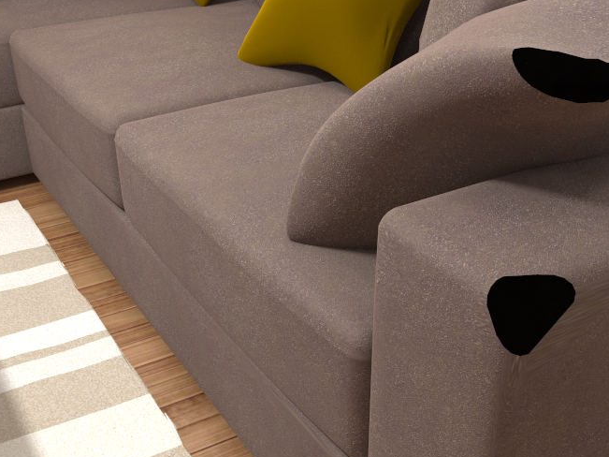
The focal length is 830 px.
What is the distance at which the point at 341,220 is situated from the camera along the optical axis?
129cm

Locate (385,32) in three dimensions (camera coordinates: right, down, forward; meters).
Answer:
(0.19, -0.45, 1.94)

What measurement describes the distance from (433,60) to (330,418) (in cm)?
56

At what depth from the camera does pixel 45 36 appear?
8.46 feet

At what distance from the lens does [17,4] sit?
2885 mm

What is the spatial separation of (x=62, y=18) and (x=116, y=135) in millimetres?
1091

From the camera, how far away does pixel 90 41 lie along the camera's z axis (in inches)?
96.5

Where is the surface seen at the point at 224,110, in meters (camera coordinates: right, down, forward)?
(-0.19, -0.27, 1.93)

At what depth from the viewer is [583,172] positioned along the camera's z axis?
1101mm

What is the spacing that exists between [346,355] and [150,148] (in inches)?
31.4

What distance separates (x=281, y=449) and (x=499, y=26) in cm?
83

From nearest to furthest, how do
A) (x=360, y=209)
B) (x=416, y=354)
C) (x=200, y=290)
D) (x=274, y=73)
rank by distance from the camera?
(x=416, y=354) → (x=360, y=209) → (x=200, y=290) → (x=274, y=73)

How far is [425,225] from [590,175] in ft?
0.86

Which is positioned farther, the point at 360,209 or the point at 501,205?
the point at 360,209

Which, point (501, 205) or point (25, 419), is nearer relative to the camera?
point (501, 205)

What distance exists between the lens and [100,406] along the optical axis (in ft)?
6.04

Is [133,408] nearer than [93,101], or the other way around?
[133,408]

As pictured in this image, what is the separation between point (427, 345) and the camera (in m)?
0.98

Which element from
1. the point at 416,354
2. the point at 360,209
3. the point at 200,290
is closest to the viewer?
the point at 416,354

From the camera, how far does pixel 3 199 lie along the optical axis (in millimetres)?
2840

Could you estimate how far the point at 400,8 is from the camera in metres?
1.93

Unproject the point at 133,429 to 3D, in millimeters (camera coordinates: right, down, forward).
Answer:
(-373, 438, 1779)

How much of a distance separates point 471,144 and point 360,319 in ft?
0.96
